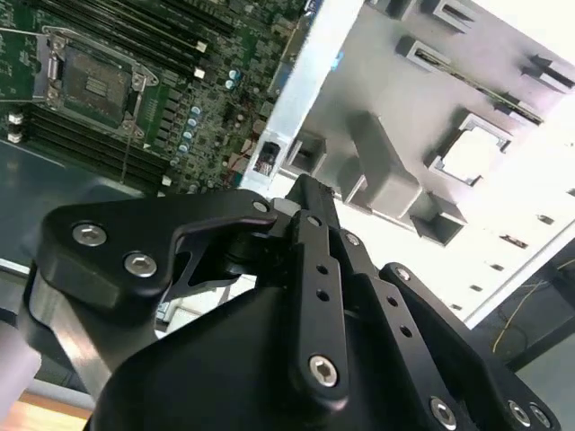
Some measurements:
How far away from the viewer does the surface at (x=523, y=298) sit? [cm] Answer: 155.3 cm
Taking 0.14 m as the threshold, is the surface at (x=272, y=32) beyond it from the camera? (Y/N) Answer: Y
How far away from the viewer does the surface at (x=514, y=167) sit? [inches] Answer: 14.7 in
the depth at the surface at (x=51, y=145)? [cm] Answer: 35.8 cm
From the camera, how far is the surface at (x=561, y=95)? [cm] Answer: 32.6 cm
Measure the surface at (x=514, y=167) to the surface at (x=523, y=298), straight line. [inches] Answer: 58.6 in
